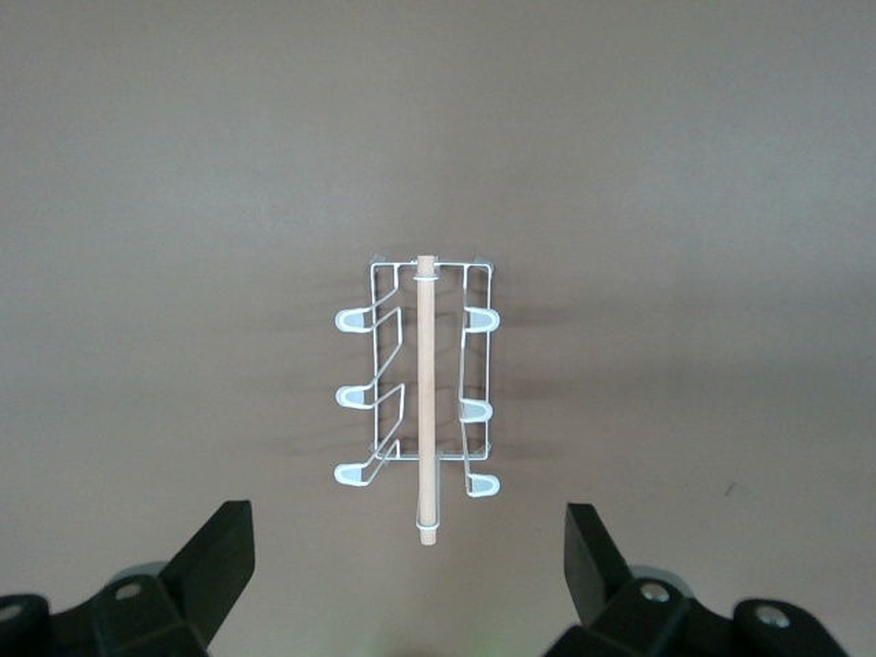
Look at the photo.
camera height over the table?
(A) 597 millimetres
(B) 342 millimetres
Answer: (A) 597 millimetres
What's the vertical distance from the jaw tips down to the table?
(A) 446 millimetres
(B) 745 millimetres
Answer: (A) 446 millimetres
